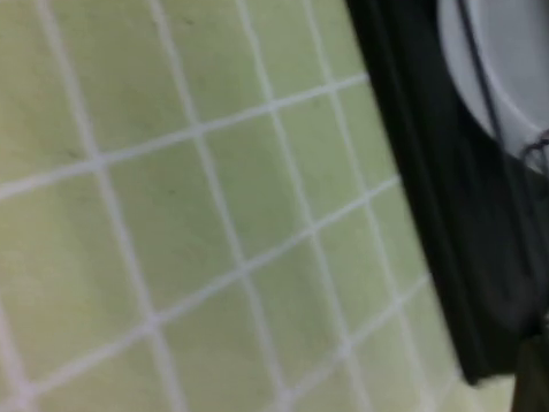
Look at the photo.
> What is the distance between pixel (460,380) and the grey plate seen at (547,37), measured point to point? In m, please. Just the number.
0.15
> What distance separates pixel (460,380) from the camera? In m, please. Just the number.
0.30
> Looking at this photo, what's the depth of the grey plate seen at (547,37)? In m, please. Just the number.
0.30
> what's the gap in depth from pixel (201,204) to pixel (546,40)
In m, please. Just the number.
0.09
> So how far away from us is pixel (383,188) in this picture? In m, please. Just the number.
0.27
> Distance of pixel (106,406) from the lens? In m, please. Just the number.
0.18
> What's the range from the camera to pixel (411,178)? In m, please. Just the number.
0.28
